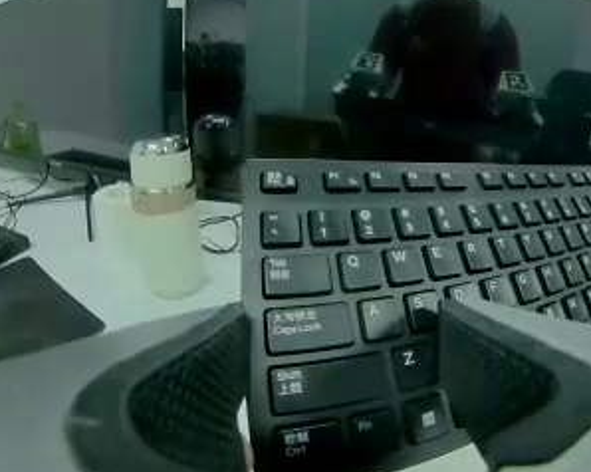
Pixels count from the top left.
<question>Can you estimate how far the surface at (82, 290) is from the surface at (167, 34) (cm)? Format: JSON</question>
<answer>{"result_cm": 38.8}</answer>
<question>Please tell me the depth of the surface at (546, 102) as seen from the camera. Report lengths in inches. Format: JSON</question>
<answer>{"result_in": 11.6}</answer>
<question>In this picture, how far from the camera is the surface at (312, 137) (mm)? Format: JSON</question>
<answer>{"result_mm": 390}</answer>
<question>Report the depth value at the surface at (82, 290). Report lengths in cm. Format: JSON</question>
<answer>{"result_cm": 40.8}</answer>
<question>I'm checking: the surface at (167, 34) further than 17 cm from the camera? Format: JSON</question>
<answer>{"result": true}</answer>
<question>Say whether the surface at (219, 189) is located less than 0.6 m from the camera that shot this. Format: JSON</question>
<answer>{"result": true}</answer>
